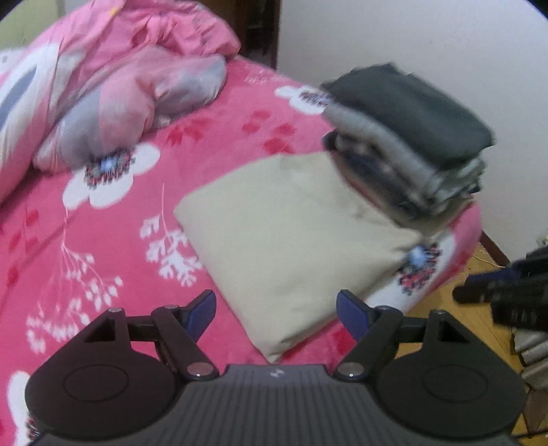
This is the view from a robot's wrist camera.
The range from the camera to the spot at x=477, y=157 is 26.7 cm.
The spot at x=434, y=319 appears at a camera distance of 7.9 cm.
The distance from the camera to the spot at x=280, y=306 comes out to 26.1 cm.
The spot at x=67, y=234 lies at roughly 34.6 cm from the camera.
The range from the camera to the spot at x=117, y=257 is 32.6 cm.
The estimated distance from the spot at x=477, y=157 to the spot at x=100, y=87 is 74.6 cm.
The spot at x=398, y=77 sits 33.1 cm from the camera.
